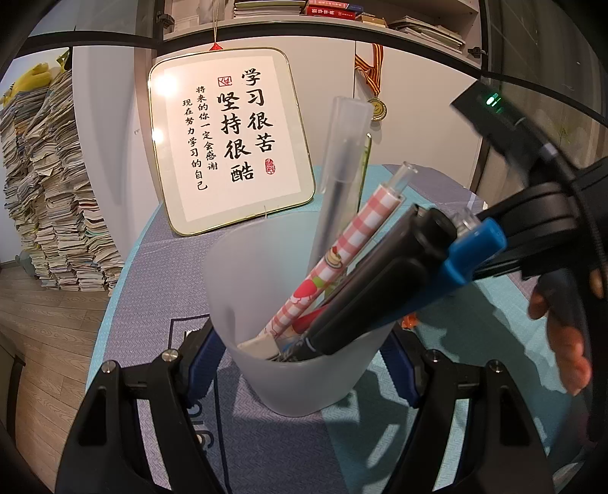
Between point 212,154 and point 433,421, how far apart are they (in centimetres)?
29.7

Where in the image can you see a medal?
(377, 108)

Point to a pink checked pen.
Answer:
(334, 266)

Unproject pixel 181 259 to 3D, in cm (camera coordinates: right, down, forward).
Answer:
(-13.2, 1.2, 22.4)

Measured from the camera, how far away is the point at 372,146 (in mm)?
614

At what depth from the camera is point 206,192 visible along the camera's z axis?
0.25 m

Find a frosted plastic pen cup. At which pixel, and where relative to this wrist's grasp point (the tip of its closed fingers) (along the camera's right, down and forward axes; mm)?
(304, 385), offset (0, 18, -52)

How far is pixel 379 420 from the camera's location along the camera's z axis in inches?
4.30

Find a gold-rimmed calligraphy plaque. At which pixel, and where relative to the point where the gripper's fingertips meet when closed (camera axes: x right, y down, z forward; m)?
[231, 140], offset (-0.089, -0.166, 0.122)

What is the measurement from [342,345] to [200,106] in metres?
0.29

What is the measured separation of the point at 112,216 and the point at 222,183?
1.821 ft

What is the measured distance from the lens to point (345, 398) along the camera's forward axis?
0.405 feet

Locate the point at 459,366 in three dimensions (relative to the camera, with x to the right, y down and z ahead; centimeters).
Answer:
(5.9, 4.5, 6.6)

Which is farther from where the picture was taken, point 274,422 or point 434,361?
point 274,422

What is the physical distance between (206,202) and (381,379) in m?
0.25

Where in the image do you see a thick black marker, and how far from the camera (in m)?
[384, 281], 0.046 m

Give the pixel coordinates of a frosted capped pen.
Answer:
(338,178)

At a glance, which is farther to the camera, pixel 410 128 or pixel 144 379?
pixel 410 128

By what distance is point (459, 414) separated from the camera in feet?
0.33

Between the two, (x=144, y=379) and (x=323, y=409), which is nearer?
(x=144, y=379)

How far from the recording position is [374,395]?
0.406ft

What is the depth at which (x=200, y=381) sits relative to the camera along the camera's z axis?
0.232 feet

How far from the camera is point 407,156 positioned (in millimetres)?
647
